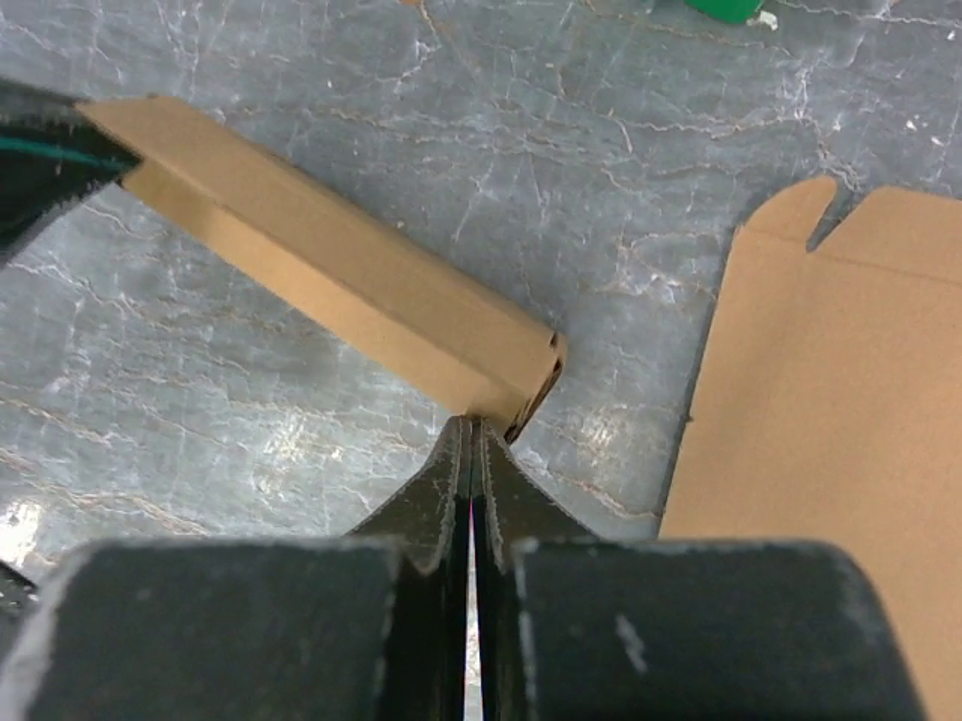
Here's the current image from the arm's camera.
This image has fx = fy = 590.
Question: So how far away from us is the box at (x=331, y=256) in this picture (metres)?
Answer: Close to 0.15 m.

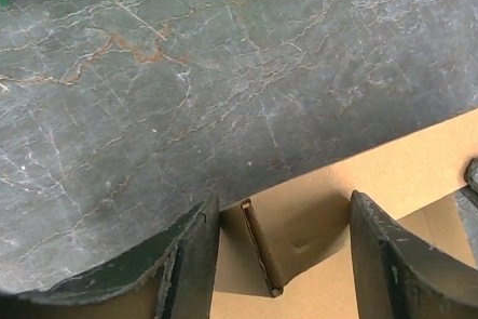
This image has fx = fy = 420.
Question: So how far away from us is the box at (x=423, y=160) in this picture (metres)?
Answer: Close to 0.17 m.

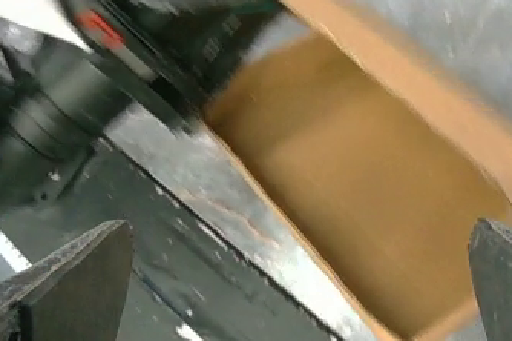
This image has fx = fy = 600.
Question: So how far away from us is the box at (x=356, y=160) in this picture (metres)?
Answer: Close to 0.37 m.

